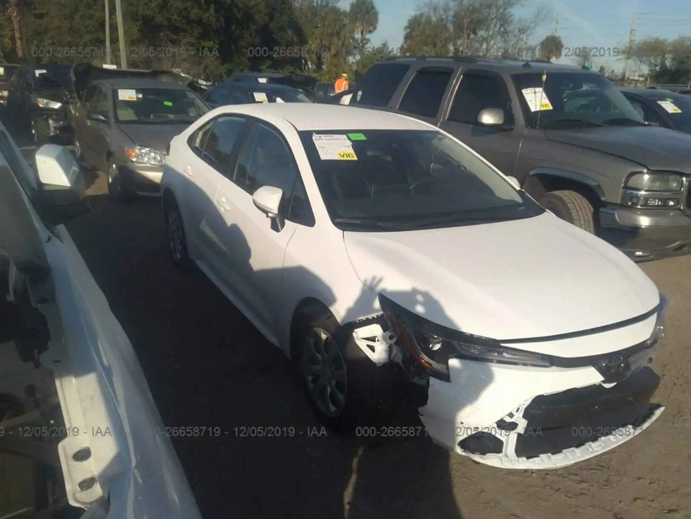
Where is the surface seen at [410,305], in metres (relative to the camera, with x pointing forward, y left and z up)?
(2.74, -0.30, -0.21)

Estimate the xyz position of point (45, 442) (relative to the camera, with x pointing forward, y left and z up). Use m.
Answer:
(1.61, 0.81, -0.50)

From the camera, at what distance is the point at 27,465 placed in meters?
1.62

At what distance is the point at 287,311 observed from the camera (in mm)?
3453

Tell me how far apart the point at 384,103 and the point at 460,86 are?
1.05 m

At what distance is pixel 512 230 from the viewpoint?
3.49m

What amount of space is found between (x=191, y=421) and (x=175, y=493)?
1.96 metres

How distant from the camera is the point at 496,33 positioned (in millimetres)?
35504

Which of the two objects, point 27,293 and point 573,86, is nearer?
point 27,293

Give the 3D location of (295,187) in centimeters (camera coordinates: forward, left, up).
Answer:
(362, 30, 43)

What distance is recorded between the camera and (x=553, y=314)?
2700 mm

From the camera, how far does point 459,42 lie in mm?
36381

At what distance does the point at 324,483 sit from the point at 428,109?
190 inches

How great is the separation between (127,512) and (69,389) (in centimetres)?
49

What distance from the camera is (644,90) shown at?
8648 mm

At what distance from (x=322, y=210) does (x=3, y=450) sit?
2063 mm

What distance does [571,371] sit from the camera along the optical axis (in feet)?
8.58

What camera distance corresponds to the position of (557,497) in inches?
115

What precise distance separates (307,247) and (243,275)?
89 cm

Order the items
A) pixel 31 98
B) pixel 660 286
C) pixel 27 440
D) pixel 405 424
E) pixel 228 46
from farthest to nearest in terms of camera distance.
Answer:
pixel 228 46 > pixel 31 98 > pixel 660 286 > pixel 405 424 > pixel 27 440

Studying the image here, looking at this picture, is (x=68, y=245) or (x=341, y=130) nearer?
(x=68, y=245)

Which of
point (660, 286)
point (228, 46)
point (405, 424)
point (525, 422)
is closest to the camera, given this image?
point (525, 422)

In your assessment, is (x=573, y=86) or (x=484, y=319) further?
(x=573, y=86)
